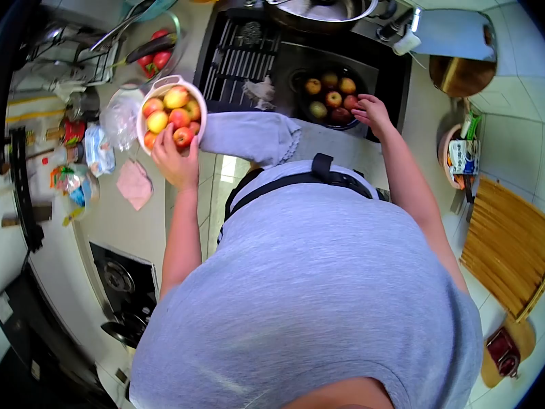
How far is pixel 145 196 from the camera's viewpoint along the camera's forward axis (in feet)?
2.11

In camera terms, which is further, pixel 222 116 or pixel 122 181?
pixel 122 181

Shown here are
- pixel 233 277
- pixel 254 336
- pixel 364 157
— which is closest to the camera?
pixel 254 336

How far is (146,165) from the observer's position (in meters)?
0.62

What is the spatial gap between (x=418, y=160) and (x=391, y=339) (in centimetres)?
63.8

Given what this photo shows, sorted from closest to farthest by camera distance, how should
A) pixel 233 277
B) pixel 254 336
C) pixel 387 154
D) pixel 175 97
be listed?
pixel 254 336 → pixel 233 277 → pixel 387 154 → pixel 175 97

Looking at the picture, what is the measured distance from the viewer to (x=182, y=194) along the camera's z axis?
1.424ft

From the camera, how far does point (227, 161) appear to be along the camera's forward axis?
7.274 feet

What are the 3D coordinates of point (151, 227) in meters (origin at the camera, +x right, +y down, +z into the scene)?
(-0.458, 0.090, 0.700)

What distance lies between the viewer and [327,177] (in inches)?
12.34

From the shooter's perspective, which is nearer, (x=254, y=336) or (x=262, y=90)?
(x=254, y=336)

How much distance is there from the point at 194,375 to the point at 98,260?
1.08 meters

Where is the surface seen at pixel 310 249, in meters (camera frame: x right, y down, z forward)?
(0.034, 0.040, 0.183)

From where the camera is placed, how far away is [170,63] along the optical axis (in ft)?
1.54

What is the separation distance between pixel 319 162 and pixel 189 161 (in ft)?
0.92

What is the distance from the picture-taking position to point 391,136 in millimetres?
384

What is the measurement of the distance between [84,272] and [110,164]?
73.0 cm

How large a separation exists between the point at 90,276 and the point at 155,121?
101.5 centimetres

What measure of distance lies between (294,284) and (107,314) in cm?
149.3

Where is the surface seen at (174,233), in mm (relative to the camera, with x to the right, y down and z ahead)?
(-210, 64, 414)

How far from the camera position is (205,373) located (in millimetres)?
121

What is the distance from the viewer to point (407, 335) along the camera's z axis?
12.6 cm

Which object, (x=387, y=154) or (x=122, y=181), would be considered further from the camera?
(x=122, y=181)
